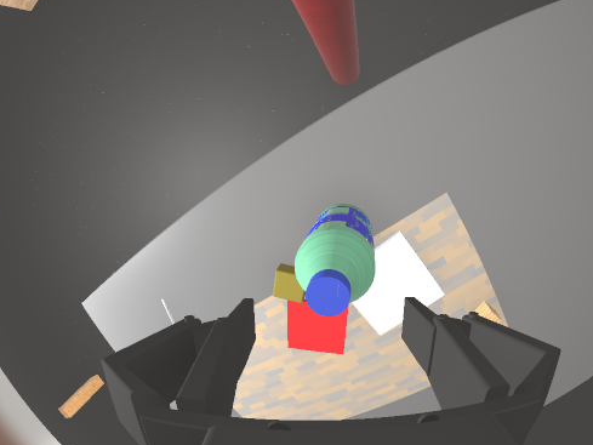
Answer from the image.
1. What's the fingertip-to-target distance if the target is the tile at (395, 284) (millimetres)?
The gap is 214 mm.
2. Where along the depth axis is the bottle at (336, 260), counting from the camera (millimetres)?
220 mm, roughly.
3. In which lateral direction, left or right, does the block at (288, 284) sit relative to the gripper?
Should be left.
4. In the approach direction, what's the distance between the fingertips and the tile at (315, 329) (millimetres)?
It's 223 mm.
5. Which ways, and how much each, should the gripper shift so its fingertips land on the block at (488, 312) (millimetres)?
You'd move 205 mm right, 65 mm down and 161 mm forward.
6. Work out how far the gripper fingertips are from the point at (546, 312). I need it in millimetres.
I'd put it at 371 mm.
7. I want to know how far the point at (559, 70) is from the camera. I need it in millimetres.
Approximately 246 mm.
